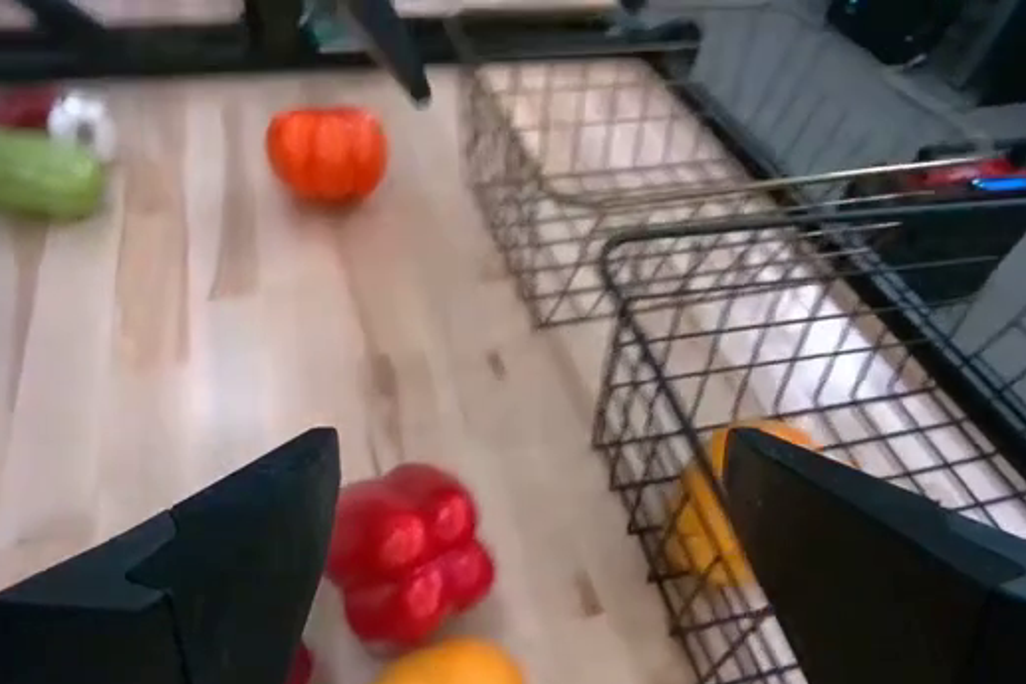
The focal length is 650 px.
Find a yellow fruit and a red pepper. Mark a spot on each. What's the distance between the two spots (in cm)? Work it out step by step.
Yellow fruit: at (457, 677), depth ≈ 22.6 cm
Red pepper: at (407, 558), depth ≈ 23.1 cm
Gap in the image plane ≈ 4.4 cm
Depth gap = 23.1 − 22.6 = 0.5 cm
Distance = √(gap in the image plane² + depth gap²) = √(4.4² + 0.5²) = 4.4 cm
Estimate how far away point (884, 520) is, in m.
0.072
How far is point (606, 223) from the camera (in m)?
0.489
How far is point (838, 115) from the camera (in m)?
2.415
